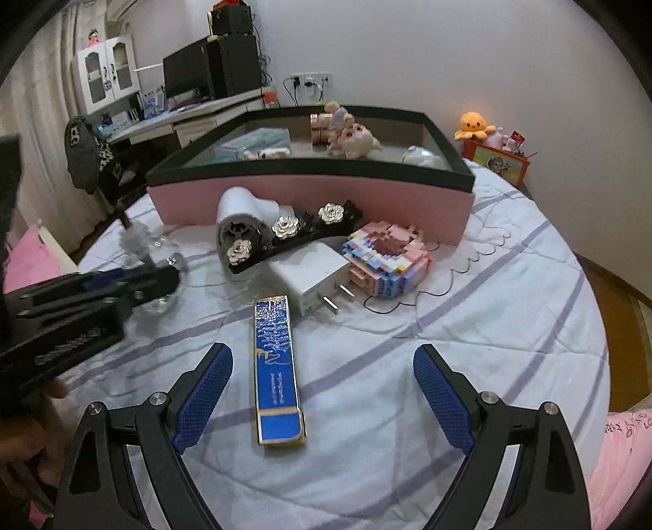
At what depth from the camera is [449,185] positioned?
145 millimetres

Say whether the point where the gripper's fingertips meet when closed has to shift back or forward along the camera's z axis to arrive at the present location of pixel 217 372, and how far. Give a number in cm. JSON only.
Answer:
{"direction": "back", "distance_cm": 3.5}

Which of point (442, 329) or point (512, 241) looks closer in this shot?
point (442, 329)

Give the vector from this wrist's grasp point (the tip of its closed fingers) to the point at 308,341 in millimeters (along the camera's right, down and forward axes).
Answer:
(-8, -4, 3)

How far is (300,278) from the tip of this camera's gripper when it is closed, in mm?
40

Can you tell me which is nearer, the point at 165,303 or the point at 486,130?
the point at 165,303

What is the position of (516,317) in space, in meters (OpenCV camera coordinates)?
(0.128, 0.025, 0.126)

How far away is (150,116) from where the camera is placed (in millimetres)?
1471

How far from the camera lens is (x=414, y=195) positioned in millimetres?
156

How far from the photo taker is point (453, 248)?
172mm

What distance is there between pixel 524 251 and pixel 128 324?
1.051ft

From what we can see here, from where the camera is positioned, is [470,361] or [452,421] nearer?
[452,421]

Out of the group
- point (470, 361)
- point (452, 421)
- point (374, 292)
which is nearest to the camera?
point (452, 421)

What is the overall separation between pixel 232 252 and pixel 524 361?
0.605ft

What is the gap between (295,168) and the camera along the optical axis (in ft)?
0.529

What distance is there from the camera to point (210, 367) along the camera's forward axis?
90 millimetres

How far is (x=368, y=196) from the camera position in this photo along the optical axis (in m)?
0.165

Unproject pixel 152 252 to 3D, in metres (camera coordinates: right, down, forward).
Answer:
(-0.111, -0.018, 0.139)

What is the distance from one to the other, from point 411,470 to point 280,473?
0.190 ft

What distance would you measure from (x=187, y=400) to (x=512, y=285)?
0.659 feet

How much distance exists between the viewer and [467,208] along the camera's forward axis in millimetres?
152

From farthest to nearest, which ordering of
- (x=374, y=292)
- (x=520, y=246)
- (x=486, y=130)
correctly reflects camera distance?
(x=486, y=130)
(x=520, y=246)
(x=374, y=292)

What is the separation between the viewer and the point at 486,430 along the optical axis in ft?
0.172

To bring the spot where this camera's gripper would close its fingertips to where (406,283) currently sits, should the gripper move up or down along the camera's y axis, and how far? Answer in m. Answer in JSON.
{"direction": "up", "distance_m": 0.035}

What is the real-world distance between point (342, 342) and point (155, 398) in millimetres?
95

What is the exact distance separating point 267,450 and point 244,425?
1.6 centimetres

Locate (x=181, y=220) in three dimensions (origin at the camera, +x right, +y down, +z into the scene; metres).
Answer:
(-0.136, -0.058, 0.215)
